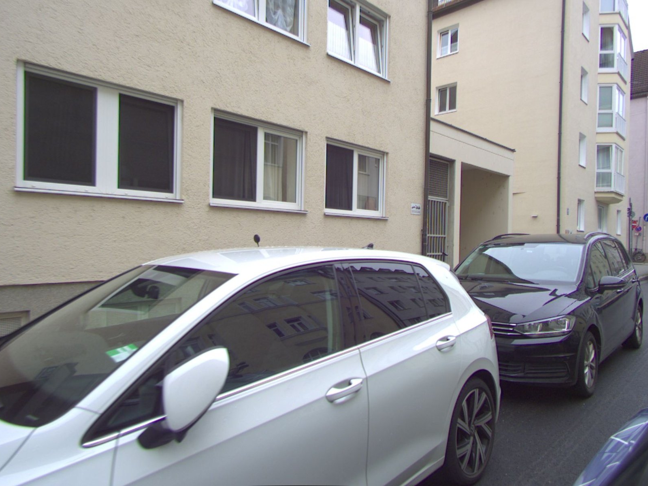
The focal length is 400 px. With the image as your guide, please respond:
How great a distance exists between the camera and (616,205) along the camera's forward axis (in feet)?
74.2

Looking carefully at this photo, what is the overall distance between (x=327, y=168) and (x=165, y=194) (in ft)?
10.4

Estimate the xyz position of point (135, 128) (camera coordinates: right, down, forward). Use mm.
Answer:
(-2405, -1395, 4970)

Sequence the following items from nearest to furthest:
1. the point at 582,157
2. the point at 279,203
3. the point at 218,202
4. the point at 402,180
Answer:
the point at 218,202
the point at 279,203
the point at 402,180
the point at 582,157

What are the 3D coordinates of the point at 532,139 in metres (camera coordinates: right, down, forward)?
(8.87, -4.25, 17.63)

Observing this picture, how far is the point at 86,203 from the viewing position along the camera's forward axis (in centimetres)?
452

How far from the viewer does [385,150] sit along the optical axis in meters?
8.44

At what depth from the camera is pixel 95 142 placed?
4.63m

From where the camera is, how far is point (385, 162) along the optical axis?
27.7ft

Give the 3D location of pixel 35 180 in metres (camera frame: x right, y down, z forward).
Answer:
(-3.18, -0.66, 4.24)

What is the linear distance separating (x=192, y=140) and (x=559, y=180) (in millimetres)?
16344

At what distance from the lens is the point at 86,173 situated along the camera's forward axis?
4.55 metres

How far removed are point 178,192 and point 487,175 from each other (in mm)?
10928

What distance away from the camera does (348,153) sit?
25.9 feet

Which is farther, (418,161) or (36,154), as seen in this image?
(418,161)

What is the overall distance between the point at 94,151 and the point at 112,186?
432mm

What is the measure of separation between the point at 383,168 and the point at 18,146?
20.6 ft

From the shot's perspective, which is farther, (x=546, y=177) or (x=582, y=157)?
(x=582, y=157)

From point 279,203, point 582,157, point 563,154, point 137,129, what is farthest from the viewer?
point 582,157

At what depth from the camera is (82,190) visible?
15.0 ft

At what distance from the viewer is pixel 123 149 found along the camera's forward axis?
4.88 m

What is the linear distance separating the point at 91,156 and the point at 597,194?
21.8m

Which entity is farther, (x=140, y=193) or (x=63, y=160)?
(x=140, y=193)
